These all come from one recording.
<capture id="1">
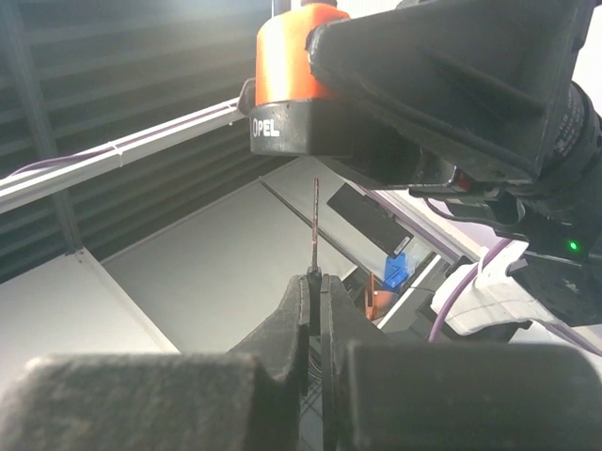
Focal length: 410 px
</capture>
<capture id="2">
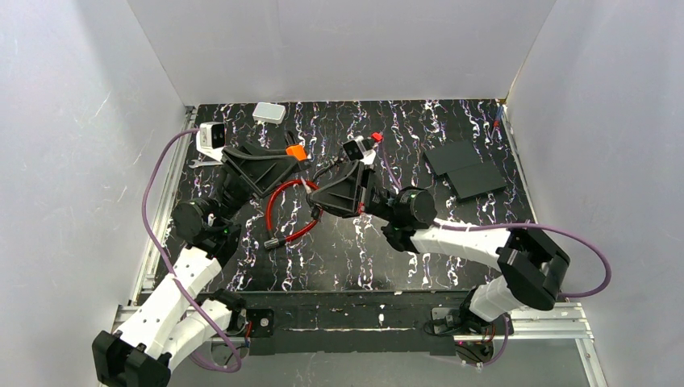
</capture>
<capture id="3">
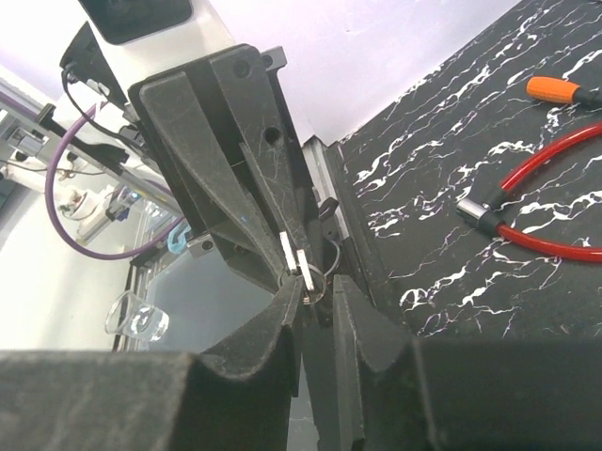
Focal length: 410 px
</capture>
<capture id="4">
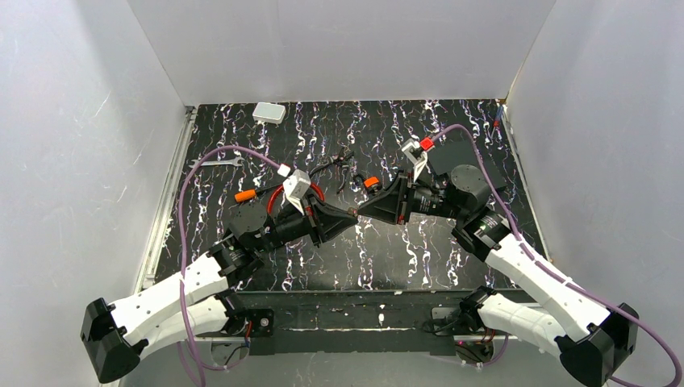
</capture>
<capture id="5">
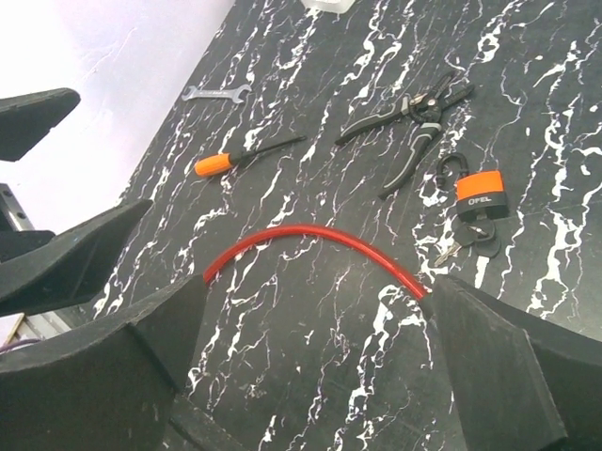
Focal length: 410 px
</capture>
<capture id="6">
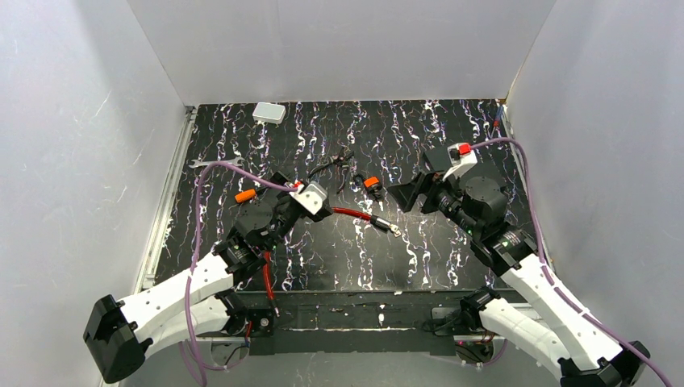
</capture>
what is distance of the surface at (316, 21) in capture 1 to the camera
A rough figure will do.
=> Estimated at 0.1 m.
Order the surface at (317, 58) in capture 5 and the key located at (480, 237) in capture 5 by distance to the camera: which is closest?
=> That's the key located at (480, 237) in capture 5.
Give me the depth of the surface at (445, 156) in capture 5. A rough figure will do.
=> 0.4 m from the camera.
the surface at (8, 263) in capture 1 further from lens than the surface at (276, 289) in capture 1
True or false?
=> False.
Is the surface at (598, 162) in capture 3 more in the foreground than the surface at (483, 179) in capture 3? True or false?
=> True.
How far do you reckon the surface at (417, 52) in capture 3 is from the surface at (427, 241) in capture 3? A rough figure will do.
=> The distance is about 0.4 m.
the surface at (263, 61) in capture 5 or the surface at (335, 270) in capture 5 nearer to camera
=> Pretty sure it's the surface at (335, 270) in capture 5.
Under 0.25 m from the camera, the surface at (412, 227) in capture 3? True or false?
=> False.
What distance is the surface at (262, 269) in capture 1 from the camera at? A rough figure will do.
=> Roughly 2.9 m.
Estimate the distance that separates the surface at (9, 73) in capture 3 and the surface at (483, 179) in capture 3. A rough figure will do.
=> 0.7 m
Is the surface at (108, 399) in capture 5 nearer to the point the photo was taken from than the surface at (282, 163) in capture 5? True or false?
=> True.
